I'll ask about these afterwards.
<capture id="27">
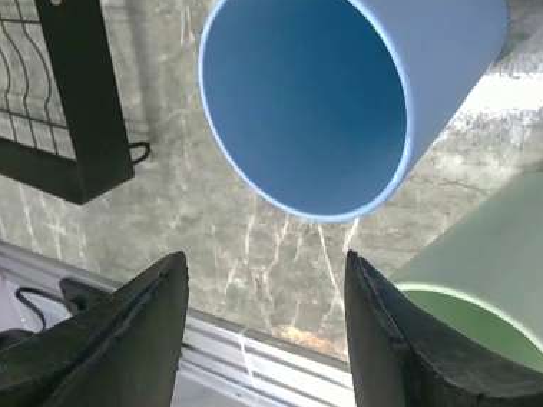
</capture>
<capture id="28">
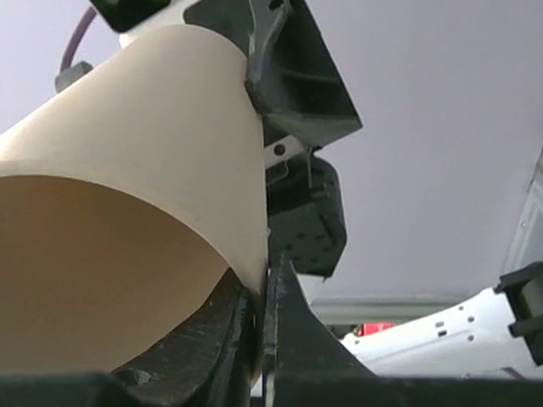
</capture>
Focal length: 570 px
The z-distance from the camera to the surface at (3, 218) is 0.15 m.
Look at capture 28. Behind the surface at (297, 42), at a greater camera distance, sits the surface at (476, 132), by 0.48 m.
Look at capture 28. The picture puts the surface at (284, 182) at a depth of 0.38 m.
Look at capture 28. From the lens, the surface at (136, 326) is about 0.17 m away.
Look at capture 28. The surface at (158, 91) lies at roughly 0.15 m from the camera.
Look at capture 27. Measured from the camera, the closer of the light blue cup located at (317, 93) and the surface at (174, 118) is the light blue cup located at (317, 93).
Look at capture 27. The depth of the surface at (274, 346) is 0.49 m.
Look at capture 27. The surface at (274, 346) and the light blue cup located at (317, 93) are 0.30 m apart.
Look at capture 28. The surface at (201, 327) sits 0.10 m from the camera.
